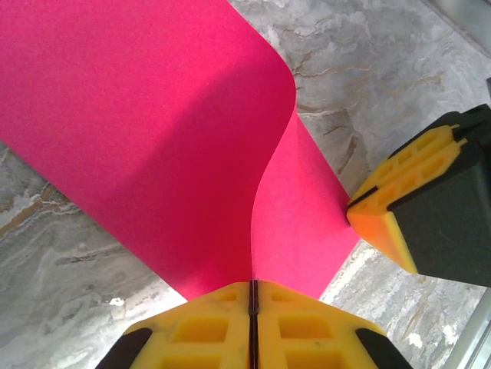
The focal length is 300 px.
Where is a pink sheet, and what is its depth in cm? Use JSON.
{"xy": [150, 108], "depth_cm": 11.0}
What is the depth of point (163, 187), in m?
0.11
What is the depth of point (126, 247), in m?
0.11
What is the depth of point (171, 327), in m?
0.06
